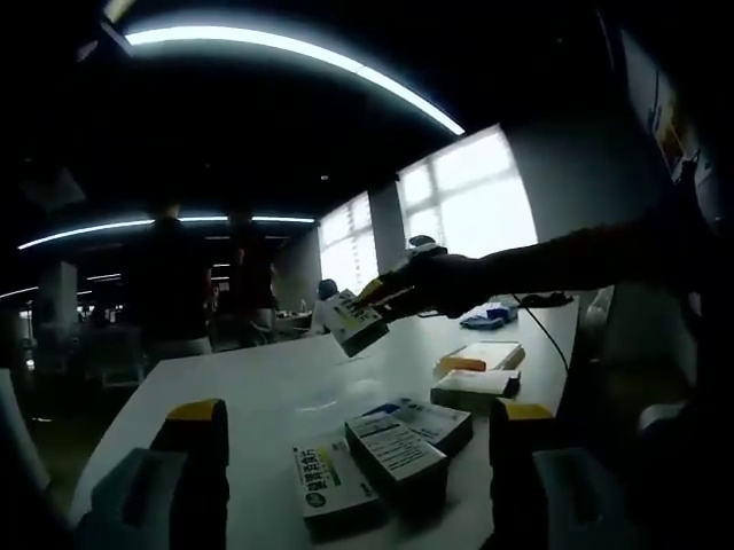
The width of the small box at (356, 327) is 2.3 inches.
